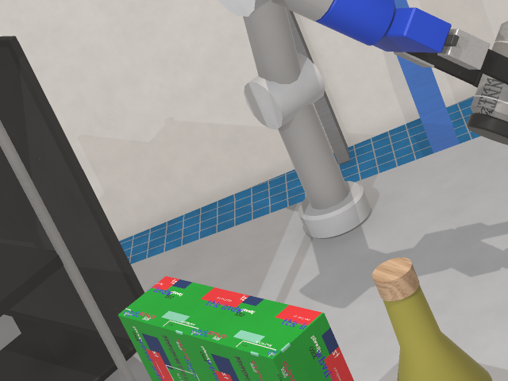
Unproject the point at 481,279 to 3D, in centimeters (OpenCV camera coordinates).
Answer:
(24.9, 9.8, 150.2)

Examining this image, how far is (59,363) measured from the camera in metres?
1.684

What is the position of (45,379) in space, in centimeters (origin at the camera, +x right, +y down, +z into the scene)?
(-25.3, 23.0, 166.8)

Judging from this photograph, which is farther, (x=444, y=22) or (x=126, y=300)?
(x=126, y=300)

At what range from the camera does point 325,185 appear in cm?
170.3

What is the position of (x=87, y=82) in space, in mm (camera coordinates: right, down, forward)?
(-433, -280, 3578)

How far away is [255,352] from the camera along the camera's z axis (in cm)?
94.3

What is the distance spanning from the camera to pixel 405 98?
3677 mm

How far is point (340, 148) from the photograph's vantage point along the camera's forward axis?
3620 millimetres

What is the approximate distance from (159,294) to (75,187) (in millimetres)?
324

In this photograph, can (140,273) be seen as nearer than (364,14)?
No

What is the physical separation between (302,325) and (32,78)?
0.479m

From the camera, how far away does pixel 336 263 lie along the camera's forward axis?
166.0cm

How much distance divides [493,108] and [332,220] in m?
0.426

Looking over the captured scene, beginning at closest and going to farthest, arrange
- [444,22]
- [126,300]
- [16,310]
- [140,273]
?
[444,22] → [126,300] → [16,310] → [140,273]

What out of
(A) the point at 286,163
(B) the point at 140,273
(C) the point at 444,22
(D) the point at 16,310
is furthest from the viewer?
(A) the point at 286,163

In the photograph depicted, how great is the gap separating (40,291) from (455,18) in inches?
88.32

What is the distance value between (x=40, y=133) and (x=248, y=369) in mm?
477

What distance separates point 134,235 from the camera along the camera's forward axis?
376.2 centimetres

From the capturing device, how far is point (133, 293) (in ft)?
4.639

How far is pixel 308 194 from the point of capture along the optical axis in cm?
172.0

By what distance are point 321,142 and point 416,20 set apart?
0.465 m
